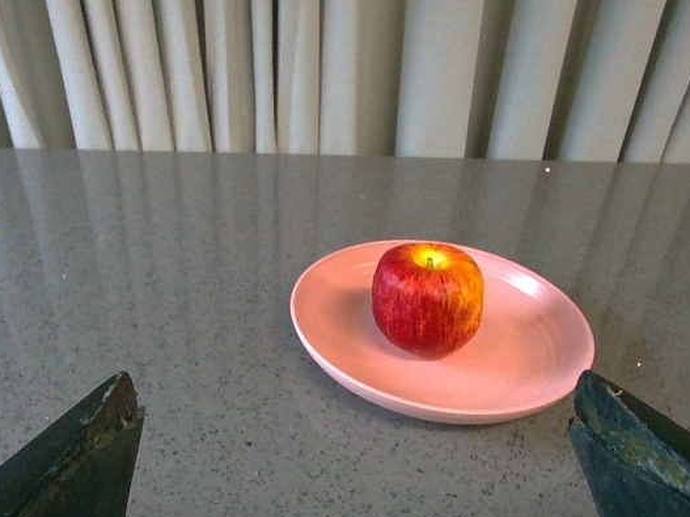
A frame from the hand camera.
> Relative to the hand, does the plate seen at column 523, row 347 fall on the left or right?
My answer: right.
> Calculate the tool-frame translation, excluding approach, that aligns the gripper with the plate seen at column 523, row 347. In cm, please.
Move 14.1 centimetres to the right and 15.0 centimetres down.
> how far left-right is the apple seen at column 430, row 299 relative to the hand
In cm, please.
Estimate: 6.7 centimetres to the right.
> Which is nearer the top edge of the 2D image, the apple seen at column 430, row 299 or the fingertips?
The apple seen at column 430, row 299 is closer to the top edge than the fingertips.
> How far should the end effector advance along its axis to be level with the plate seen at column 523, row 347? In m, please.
About 0.198 metres along the axis.
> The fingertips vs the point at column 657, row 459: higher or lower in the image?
In the image, the fingertips appear higher than the point at column 657, row 459.
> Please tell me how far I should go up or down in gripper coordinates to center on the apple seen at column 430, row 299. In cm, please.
In the gripper's frame, the vertical correction needed to align with the apple seen at column 430, row 299 is 9.6 centimetres down.
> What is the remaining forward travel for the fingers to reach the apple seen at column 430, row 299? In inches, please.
6.9 inches from the fingertips.
